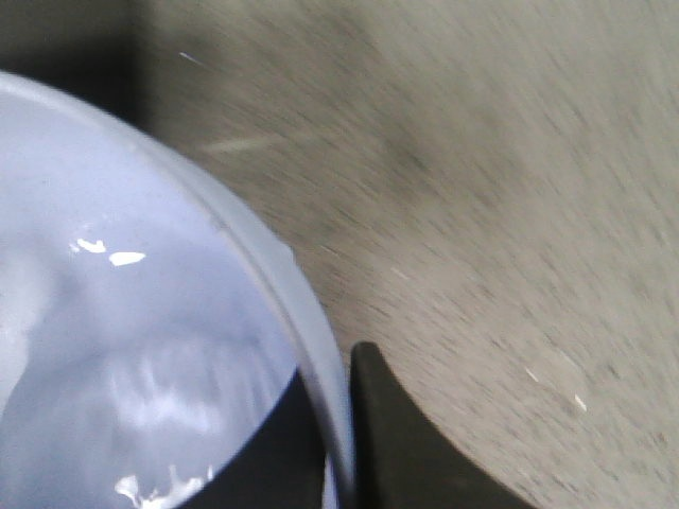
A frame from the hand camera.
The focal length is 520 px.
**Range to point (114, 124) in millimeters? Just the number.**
129

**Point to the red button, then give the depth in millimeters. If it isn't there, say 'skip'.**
skip

